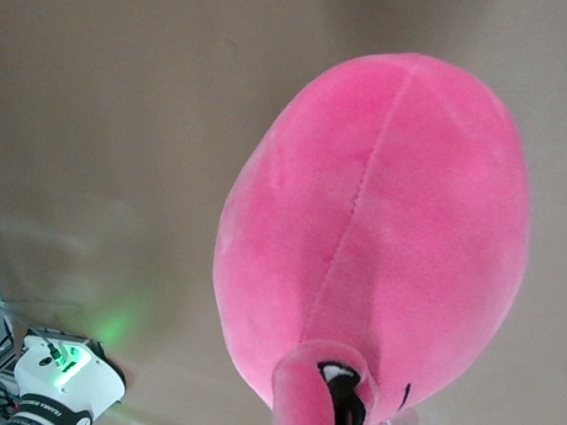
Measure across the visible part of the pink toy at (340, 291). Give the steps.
Real span ≈ 12.2 cm
Edge pixels: (225, 204), (455, 379)
Span in pixels = √((455 − 225)² + (379 − 204)²) = 289 px
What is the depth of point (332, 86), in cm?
20.2
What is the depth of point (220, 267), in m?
0.20
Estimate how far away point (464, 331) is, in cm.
18.9
